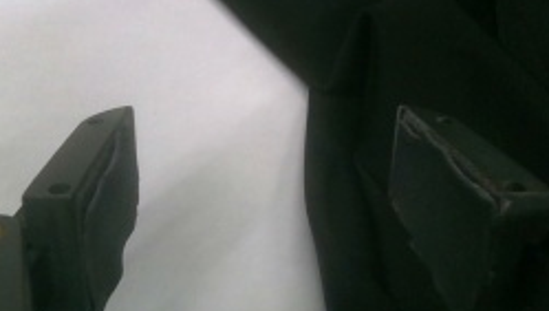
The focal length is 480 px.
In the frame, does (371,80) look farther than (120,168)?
Yes

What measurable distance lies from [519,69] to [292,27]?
0.09 m

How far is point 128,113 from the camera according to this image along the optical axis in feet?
0.31

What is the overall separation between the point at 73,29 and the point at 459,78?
0.13 metres

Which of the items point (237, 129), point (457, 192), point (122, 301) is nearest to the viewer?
point (457, 192)

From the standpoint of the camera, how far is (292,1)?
0.17m

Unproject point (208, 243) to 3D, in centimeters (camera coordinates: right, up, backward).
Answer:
(-1.8, -2.4, -13.2)

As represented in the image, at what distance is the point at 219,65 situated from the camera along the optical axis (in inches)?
6.26

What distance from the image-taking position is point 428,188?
0.09 meters

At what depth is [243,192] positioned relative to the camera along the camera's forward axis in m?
0.14

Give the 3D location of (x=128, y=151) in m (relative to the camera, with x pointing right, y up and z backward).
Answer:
(-0.029, 0.001, -0.093)

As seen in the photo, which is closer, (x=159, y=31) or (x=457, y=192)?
(x=457, y=192)

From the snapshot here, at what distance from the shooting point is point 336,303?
0.12 meters

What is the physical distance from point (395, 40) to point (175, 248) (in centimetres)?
10.3

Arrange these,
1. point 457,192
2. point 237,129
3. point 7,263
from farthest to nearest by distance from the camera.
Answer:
point 237,129 → point 457,192 → point 7,263

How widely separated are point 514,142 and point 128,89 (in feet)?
0.42

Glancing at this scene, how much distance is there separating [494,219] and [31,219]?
0.07m

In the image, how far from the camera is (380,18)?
17.3cm

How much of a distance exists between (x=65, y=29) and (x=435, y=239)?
0.417 feet

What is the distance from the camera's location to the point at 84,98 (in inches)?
5.51

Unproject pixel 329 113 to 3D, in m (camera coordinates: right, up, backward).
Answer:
(0.017, 0.014, -0.154)

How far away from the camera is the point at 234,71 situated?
6.28 inches

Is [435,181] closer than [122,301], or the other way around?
[435,181]
